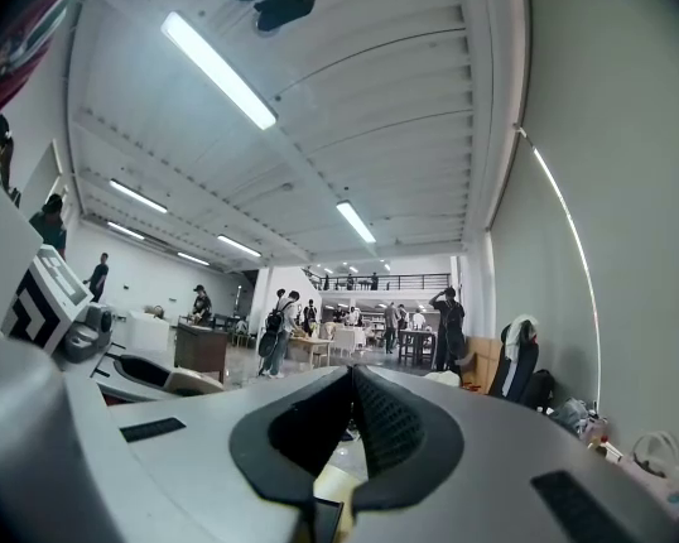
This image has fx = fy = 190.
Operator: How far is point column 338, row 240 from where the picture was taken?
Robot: 4.85 meters.
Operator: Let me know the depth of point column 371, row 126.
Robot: 1.93 meters.
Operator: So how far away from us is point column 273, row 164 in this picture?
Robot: 2.68 meters.
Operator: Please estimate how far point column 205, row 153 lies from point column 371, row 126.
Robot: 2.60 meters.
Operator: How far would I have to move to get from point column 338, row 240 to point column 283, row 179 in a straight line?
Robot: 2.22 meters.
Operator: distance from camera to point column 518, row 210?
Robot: 1.64 meters.
